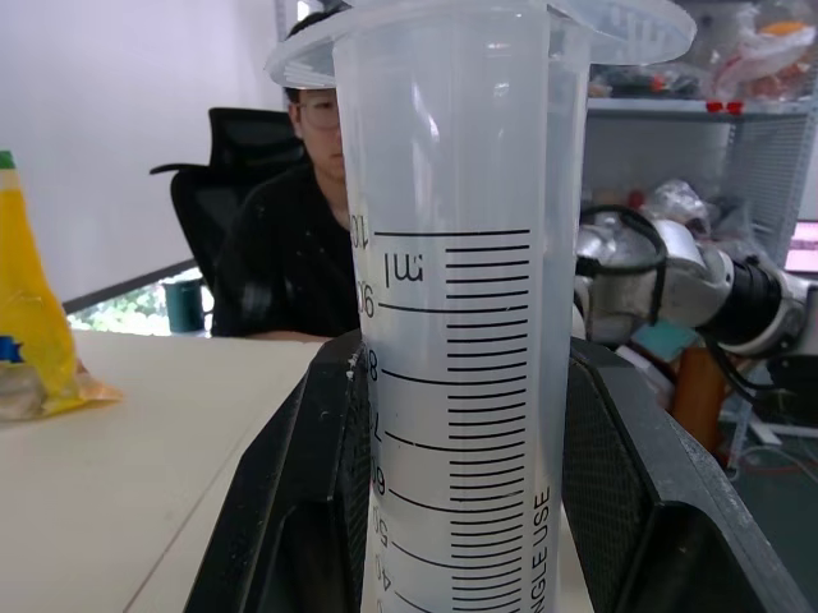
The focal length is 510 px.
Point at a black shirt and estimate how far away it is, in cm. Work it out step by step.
Position in the image: (285, 275)
Edge pixels: (286, 173), (286, 330)
Size in pixels = 330 - 173 = 157 px
Actual size ≈ 28.5 cm
Distance = focal length * actual size / size in pixels = 510 * 28.5 / 157 = 92.6 cm
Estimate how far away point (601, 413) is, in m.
0.073
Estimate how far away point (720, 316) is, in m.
0.354
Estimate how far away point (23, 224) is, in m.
0.453
